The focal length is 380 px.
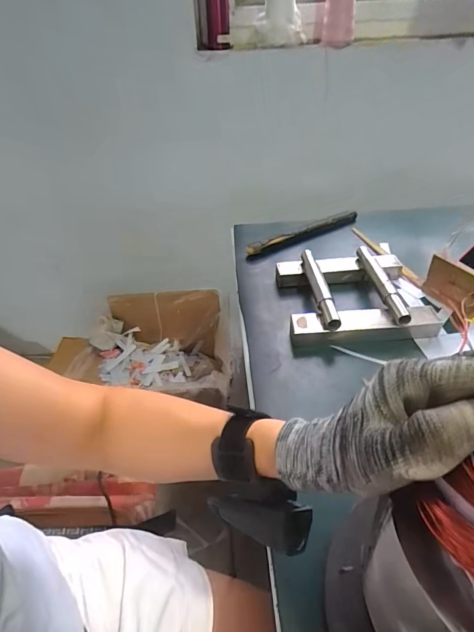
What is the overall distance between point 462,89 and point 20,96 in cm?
141.7

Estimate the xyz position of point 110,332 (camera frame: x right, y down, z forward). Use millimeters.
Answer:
(-368, 49, 1120)

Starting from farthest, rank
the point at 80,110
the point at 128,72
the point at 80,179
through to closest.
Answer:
the point at 80,179 → the point at 80,110 → the point at 128,72

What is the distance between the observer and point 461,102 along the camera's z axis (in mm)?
1284

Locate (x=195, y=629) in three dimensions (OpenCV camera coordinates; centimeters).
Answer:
(-4.5, 34.1, 41.7)

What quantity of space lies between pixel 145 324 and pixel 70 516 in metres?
0.641

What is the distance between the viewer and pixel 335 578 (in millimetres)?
299

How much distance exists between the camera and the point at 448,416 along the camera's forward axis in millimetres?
168

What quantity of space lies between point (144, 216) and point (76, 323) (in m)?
0.668

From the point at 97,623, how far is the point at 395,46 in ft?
4.361

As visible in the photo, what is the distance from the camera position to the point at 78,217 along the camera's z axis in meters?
1.697

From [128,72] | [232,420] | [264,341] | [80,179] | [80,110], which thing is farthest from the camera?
[80,179]

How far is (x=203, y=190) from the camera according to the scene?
1.559 metres

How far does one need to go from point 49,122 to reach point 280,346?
4.275 ft

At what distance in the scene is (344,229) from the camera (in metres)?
0.751

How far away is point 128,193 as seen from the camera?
155.5 centimetres

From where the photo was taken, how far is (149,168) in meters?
1.471

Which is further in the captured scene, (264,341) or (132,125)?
(132,125)

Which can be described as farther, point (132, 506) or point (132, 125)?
point (132, 125)

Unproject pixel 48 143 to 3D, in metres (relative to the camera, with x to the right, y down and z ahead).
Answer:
(-0.677, -0.617, 1.375)

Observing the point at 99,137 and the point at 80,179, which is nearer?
the point at 99,137

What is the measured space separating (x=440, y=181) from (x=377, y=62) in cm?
67.4

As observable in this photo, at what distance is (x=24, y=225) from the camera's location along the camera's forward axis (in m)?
1.736
